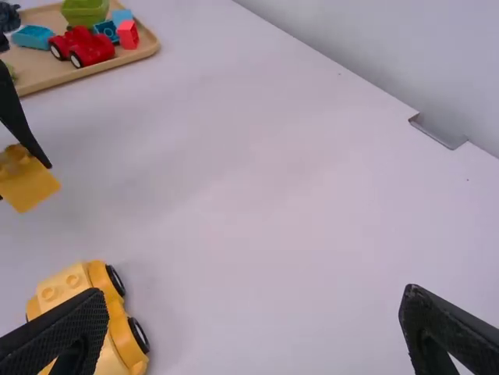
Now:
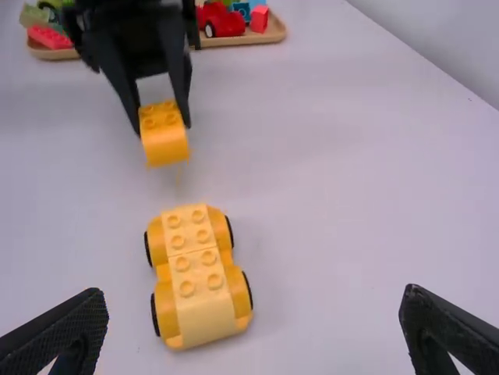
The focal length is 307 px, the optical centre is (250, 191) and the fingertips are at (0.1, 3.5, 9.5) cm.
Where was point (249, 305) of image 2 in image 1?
[140, 352]
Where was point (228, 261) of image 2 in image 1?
[115, 312]
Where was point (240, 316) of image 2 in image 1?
[132, 365]
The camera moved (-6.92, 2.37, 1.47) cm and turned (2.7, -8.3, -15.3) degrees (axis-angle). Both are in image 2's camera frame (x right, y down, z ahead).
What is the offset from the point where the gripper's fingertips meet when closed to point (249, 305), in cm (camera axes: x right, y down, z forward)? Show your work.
In image 1: (140, 352)
Lens distortion: small
Corrected for the turn = (140, 352) rotated by (-2.7, 8.3, 15.3) degrees = (147, 334)
Disparity in x = 147 - 249 = -102 px
Pixels from centre = 147 - 250 = -103 px
Depth = (focal length * move right - pixels from centre * move ahead) / disparity = (307 * (-6.92) - (-103) * 1.47) / (-102) = (-2124.44 - (-151.41)) / (-102) = -1973.03 / (-102) = 19.3 cm
Right of the camera = (x - centre x) * depth / focal length = (249 - 250) * 19.3 / 307 = -0.1 cm
Down from the camera = (y - centre y) * depth / focal length = (305 - 191) * 19.3 / 307 = 7.2 cm
Offset = (right, down, depth) - fingertips = (-0.1, 7.2, 19.3) - (0.1, 3.5, 9.5) = (-0.2, 3.7, 9.8) cm
Between the fingers? no
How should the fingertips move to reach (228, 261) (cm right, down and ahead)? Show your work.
In image 1: (115, 312)
Lens distortion: small
Corrected for the turn = (115, 312) rotated by (-2.7, 8.3, 15.3) degrees = (136, 288)
Disparity in x = 136 - 228 = -92 px
Pixels from centre = 136 - 250 = -114 px
Depth = (focal length * move right - pixels from centre * move ahead) / disparity = (307 * (-6.92) - (-114) * 1.47) / (-92) = (-2124.44 - (-167.58)) / (-92) = -1956.86 / (-92) = 21.3 cm
Right of the camera = (x - centre x) * depth / focal length = (228 - 250) * 21.3 / 307 = -1.5 cm
Down from the camera = (y - centre y) * depth / focal length = (261 - 191) * 21.3 / 307 = 4.9 cm
Offset = (right, down, depth) - fingertips = (-1.5, 4.9, 21.3) - (0.1, 3.5, 9.5) = (-1.6, 1.4, 11.8) cm
Between the fingers? no
